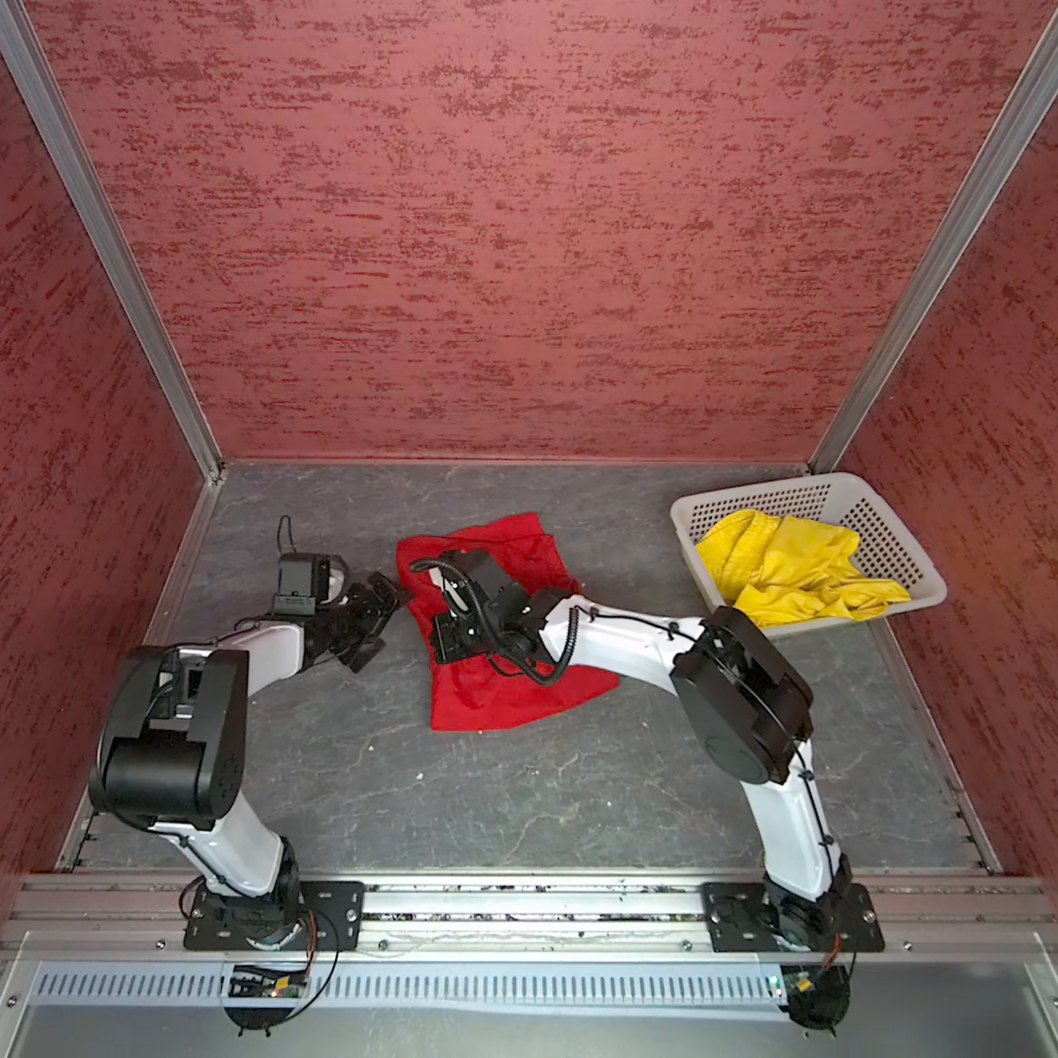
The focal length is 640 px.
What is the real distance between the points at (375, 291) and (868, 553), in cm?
90.7
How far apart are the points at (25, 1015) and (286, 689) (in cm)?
43.5
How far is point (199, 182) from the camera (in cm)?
87.0
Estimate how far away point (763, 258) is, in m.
0.953
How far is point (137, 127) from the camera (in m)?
0.819
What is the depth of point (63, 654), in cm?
84.3
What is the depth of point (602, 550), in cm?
111.3
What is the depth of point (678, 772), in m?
0.868
